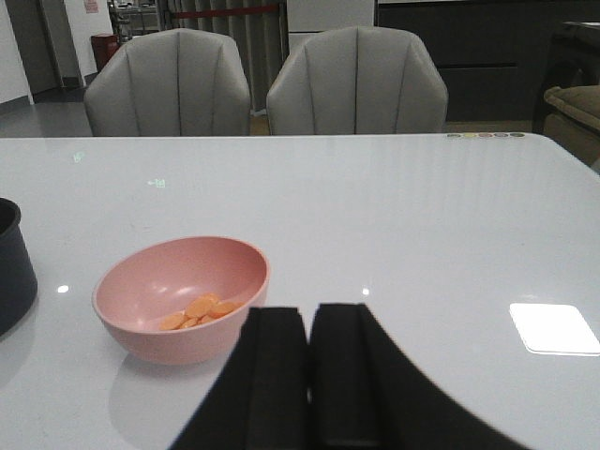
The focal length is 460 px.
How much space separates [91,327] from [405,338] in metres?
0.27

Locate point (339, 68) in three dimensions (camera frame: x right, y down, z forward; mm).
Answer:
(112, -384, 1228)

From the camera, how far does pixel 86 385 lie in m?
0.35

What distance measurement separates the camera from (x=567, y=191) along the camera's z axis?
2.025ft

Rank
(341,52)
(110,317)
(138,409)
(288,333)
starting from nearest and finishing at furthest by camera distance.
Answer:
(288,333) < (138,409) < (110,317) < (341,52)

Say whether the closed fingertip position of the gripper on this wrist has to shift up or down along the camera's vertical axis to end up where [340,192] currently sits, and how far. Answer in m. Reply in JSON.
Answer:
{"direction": "up", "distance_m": 0.062}

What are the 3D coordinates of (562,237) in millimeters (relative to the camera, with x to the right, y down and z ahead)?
(290, 26, 510)

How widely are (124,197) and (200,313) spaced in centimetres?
34.3

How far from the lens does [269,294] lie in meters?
0.44

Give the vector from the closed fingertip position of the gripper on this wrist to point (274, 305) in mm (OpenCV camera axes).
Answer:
(-24, 52, 305)

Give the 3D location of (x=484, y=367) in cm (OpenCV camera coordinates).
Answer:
(13.8, 11.4, 34.5)

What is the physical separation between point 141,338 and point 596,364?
329mm

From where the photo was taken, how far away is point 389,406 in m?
0.07

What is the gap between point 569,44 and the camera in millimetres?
1629

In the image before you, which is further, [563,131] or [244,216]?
[563,131]

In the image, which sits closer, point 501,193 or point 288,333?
point 288,333

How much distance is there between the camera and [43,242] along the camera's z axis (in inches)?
21.89

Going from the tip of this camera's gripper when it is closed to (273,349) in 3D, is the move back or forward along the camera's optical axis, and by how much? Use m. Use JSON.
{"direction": "back", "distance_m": 0.025}

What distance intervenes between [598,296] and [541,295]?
0.159 ft

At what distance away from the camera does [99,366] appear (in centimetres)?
36.5

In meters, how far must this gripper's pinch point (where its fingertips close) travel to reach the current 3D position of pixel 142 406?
0.26

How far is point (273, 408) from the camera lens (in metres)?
0.07

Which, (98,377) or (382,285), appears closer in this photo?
(98,377)

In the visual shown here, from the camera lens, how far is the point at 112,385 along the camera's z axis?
34.6 cm

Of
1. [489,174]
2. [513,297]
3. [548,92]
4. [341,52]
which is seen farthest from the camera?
[548,92]

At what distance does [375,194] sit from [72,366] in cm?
41.8

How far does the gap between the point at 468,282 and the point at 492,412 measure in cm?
15.3
